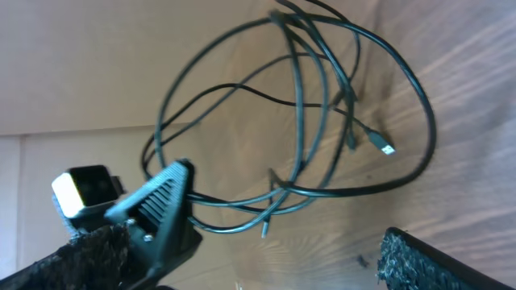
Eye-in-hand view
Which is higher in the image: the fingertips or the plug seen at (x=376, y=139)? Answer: The plug seen at (x=376, y=139)
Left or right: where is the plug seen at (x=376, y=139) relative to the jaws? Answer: Right
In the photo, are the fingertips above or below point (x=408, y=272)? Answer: Above
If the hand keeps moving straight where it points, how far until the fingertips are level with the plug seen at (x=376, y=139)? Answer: 0.259 meters
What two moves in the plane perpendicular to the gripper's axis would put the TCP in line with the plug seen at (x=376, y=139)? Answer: Right: 0.165 meters; down: 0.073 meters
